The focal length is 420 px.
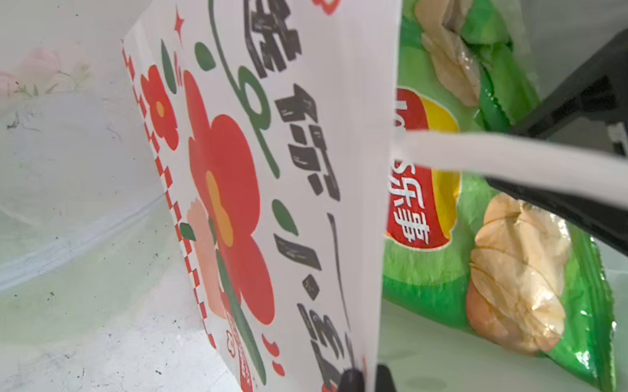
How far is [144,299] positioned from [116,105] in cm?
16.5

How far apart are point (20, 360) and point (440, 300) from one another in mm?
297

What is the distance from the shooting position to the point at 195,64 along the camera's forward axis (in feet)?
0.498

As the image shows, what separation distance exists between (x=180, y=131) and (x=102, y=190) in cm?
21.8

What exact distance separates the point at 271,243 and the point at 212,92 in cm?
5.3

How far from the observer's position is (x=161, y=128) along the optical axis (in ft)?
0.718

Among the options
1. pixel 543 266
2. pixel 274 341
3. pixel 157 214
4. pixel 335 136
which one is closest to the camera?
pixel 335 136

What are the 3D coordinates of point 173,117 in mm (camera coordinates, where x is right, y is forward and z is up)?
(-61, 195, 34)

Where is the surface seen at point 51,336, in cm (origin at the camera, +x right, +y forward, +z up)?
(-18.6, 33.9, -9.3)

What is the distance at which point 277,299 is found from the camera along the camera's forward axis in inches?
5.33

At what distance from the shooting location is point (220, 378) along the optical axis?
341 mm

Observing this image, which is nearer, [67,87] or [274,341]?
[274,341]

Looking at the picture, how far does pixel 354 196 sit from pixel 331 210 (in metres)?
0.010

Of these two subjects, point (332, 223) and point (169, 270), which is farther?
point (169, 270)

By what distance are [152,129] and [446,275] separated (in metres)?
0.176

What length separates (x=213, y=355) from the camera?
0.345 m

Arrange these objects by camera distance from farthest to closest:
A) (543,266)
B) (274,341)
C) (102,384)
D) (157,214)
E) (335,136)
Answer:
1. (157,214)
2. (102,384)
3. (543,266)
4. (274,341)
5. (335,136)

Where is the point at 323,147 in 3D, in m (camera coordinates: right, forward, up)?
(0.003, 0.094, 0.010)

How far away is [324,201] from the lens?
0.098m

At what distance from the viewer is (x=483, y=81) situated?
18.9 cm

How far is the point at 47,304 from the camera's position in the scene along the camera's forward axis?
1.132ft

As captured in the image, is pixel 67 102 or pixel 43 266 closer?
pixel 43 266

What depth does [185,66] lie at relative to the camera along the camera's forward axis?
0.163 m
